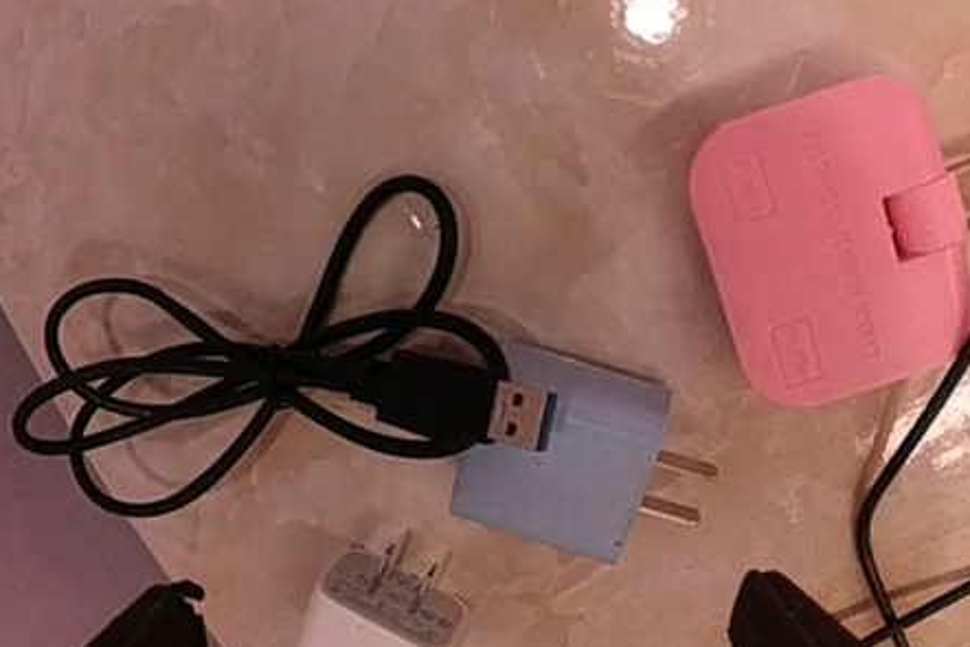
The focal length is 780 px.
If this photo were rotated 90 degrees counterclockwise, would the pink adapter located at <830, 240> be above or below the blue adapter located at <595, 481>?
Above.

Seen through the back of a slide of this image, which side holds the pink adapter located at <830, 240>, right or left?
Left.

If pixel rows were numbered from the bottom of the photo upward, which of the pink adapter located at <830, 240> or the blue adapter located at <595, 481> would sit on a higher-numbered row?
The pink adapter.

